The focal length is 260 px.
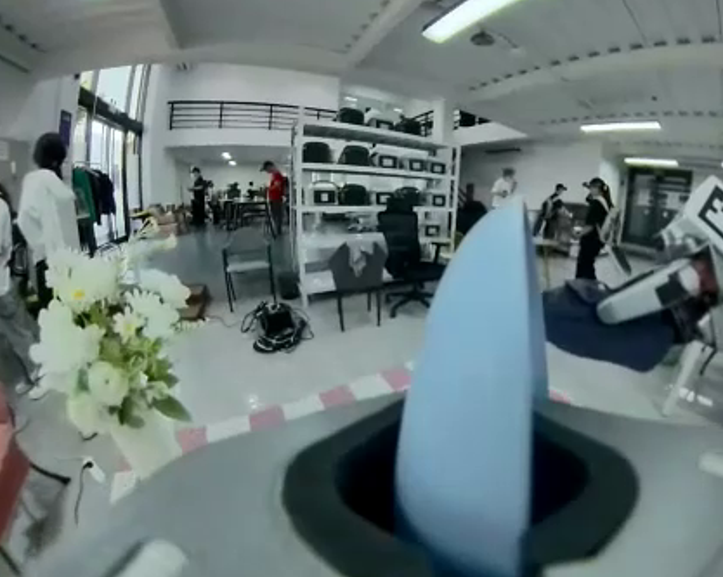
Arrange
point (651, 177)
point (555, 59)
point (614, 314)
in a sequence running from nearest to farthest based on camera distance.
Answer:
point (614, 314) < point (555, 59) < point (651, 177)

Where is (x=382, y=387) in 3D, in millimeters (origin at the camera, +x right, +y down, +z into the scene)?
(37, 209, 547)

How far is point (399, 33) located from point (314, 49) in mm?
1080

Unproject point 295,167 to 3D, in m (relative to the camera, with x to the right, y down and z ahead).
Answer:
(-0.679, -1.142, 2.448)

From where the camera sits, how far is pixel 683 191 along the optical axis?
2.270m

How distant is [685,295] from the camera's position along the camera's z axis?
0.375ft

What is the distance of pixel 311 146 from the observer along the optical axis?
2.455 meters

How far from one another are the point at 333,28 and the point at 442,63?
1.357 m

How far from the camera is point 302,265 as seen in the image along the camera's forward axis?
269.2 cm

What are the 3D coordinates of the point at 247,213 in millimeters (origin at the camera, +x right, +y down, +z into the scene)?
(-2153, -1314, 4822)

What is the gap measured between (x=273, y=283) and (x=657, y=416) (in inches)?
137.87

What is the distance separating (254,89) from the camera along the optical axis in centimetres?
448.6

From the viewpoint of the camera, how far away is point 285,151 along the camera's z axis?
5.330 m

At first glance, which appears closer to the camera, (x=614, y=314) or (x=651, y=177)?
(x=614, y=314)

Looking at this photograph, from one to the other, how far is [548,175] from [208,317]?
18.344ft

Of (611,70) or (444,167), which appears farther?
(444,167)

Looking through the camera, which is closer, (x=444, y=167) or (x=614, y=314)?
(x=614, y=314)

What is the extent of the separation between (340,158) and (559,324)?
9.269 ft

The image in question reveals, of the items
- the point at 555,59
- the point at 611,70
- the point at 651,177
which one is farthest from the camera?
the point at 651,177

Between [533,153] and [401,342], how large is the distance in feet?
14.920

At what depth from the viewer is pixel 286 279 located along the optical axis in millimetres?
3000

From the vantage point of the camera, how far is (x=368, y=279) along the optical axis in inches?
81.61

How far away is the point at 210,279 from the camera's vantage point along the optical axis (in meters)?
3.442
